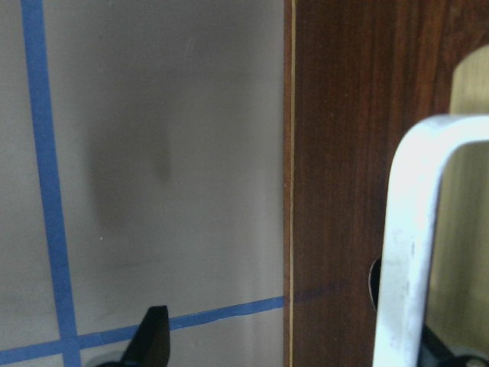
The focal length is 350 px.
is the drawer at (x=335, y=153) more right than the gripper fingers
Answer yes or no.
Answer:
yes
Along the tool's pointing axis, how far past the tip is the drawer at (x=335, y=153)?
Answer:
about 4.9 centimetres
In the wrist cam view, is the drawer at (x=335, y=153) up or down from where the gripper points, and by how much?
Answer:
up 7.0 centimetres
